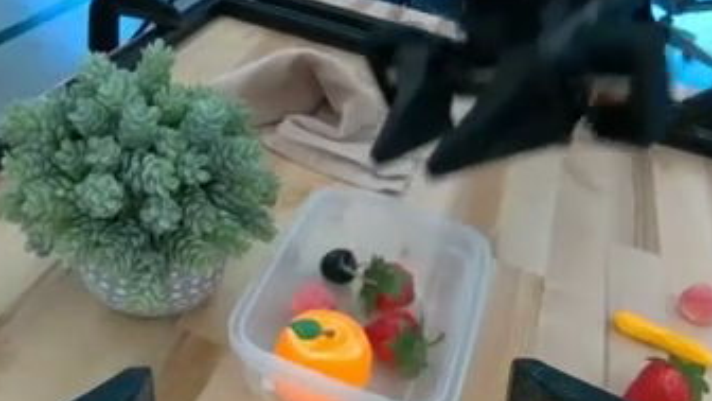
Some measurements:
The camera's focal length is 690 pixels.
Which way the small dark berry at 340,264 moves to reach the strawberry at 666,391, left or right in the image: right.
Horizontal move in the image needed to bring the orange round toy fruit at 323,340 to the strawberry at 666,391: right.
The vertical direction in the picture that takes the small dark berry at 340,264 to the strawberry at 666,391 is down.
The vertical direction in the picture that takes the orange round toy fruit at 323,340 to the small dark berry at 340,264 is up.
